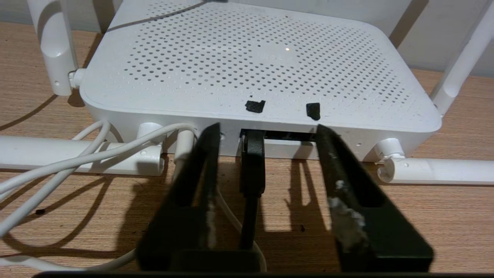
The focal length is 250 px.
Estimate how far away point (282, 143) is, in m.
0.143
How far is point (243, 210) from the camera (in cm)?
13.2
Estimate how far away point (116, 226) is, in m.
0.118
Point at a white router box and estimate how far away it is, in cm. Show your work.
Pixel: (180, 66)
Edges: (91, 60), (435, 107)
Size in the image = √((435 − 91)² + (107 − 60)²) = 347 px
Physical size ≈ 20.2 cm
Depth = focal length × physical size / size in the image = 250 × 20.2 / 347 = 14.6 cm
